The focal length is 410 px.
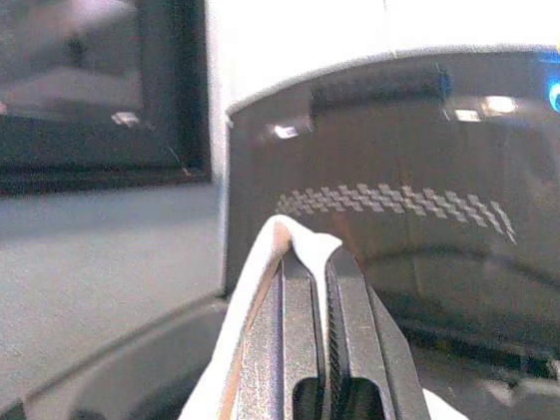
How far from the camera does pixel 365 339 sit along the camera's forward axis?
72mm

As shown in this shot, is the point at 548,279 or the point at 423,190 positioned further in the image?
the point at 423,190

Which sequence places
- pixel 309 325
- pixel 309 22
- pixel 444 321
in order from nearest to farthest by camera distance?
pixel 309 325 → pixel 444 321 → pixel 309 22

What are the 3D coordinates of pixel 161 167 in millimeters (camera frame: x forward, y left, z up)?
(679, 202, 73)

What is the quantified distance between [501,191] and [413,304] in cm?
14.2

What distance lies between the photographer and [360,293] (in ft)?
0.27

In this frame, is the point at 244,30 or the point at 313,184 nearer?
the point at 313,184

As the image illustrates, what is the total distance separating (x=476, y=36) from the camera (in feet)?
1.68

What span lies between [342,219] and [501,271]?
0.17m

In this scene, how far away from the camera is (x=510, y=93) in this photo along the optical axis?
1.173ft

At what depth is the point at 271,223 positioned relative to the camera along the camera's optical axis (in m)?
0.10

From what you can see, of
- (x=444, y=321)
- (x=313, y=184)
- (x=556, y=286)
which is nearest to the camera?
(x=556, y=286)

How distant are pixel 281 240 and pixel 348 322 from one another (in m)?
0.03

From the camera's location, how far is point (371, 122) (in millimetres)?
433

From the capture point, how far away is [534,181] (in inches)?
13.83

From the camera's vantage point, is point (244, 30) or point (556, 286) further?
point (244, 30)

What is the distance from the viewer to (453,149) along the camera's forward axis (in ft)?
1.27

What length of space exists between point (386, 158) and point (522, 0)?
0.27 m

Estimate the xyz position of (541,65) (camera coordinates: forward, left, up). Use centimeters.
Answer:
(34.5, -22.3, 12.4)

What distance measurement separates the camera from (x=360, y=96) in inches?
17.12

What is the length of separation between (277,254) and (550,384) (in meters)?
0.33

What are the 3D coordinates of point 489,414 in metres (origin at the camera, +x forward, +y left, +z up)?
(0.339, -0.172, -0.168)

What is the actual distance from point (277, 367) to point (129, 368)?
412 millimetres
